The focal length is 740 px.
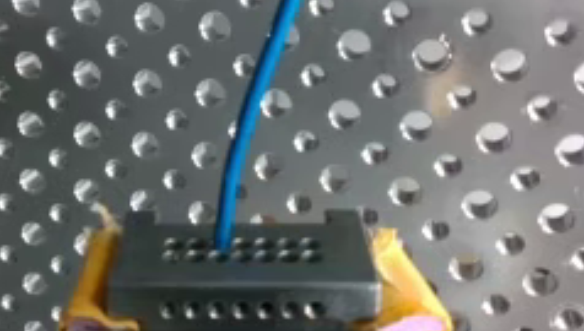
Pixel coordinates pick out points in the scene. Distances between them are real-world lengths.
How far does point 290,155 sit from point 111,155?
0.058 metres

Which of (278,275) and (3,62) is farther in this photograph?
(3,62)

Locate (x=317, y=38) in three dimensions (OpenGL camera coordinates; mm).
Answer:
(7, 35, -204)

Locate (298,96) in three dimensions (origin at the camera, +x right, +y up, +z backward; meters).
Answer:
(0.002, 0.020, -0.211)

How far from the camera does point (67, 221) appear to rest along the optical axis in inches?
9.57

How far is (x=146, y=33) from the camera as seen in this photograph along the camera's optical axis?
213 mm

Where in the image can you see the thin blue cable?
(271, 67)

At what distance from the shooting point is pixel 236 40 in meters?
0.208

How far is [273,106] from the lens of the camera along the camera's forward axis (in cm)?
21.4

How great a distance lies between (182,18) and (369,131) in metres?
0.062

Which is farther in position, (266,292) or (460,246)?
(460,246)

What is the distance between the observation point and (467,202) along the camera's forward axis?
0.695ft

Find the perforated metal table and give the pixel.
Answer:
(501,140)

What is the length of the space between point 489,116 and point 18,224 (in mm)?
157

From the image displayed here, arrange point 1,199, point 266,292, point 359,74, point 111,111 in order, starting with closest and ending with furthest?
point 266,292, point 359,74, point 111,111, point 1,199

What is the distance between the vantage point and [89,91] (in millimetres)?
224

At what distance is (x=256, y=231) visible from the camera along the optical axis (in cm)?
11.8

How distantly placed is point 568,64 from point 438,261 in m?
0.065

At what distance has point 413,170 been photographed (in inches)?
8.33
